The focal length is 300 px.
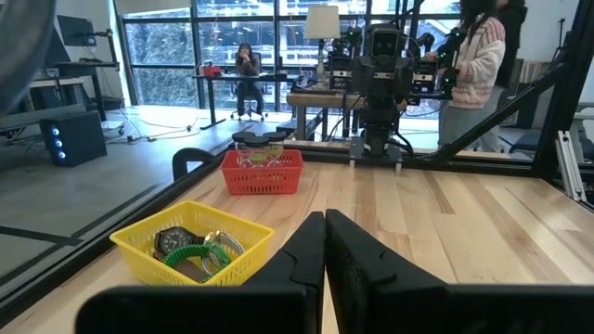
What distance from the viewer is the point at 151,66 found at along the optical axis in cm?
491.1

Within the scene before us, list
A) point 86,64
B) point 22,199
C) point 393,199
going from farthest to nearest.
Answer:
point 86,64 > point 22,199 > point 393,199

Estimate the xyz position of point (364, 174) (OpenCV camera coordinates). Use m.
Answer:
(0.146, 0.011, 0.671)

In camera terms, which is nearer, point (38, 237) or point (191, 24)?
point (38, 237)

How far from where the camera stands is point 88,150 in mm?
3300

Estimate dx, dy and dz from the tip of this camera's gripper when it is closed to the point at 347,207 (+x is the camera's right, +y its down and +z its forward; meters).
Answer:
(0.075, 0.047, 0.417)

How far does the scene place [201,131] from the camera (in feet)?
14.897

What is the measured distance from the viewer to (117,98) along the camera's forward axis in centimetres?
492.0

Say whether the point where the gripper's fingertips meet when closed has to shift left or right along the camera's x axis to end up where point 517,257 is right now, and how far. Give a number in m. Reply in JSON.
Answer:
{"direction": "right", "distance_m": 0.278}

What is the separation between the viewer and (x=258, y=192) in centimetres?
56.4

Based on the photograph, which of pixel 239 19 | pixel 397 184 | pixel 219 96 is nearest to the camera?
pixel 397 184

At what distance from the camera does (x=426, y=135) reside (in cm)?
376.8

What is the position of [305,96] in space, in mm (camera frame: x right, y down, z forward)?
(46, -491, 2028)

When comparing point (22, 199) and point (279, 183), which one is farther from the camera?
point (22, 199)

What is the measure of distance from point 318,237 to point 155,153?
12.888 ft

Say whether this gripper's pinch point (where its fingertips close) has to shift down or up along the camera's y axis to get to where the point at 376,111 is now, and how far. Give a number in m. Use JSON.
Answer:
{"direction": "up", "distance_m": 0.151}

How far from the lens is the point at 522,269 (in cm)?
37.0

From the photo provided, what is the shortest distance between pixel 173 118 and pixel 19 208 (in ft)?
9.459

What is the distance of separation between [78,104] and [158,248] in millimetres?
3947

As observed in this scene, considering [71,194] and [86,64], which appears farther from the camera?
[86,64]

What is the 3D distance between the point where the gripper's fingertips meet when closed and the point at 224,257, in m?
0.242

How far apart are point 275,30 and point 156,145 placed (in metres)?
2.267

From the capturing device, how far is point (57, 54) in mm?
3223

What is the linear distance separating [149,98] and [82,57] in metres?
1.510

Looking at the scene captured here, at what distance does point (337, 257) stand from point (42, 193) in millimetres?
3321

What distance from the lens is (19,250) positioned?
180.9cm

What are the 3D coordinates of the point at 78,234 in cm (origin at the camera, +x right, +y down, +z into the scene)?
(-147.2, 43.0, 198.5)
